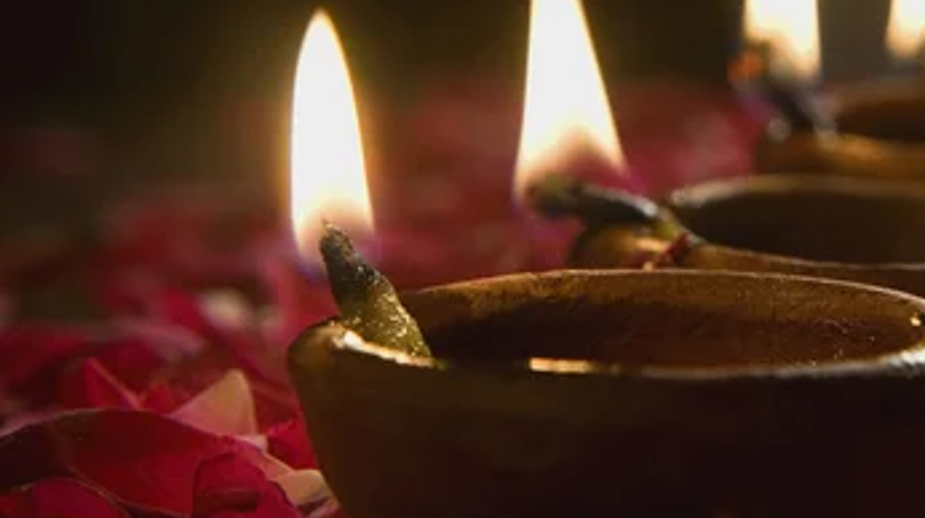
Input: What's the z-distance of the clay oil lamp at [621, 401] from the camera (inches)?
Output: 12 inches
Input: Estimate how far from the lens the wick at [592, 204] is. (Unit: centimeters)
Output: 36 centimeters
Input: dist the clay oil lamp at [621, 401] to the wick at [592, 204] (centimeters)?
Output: 7 centimeters
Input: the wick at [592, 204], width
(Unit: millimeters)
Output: 4 millimeters
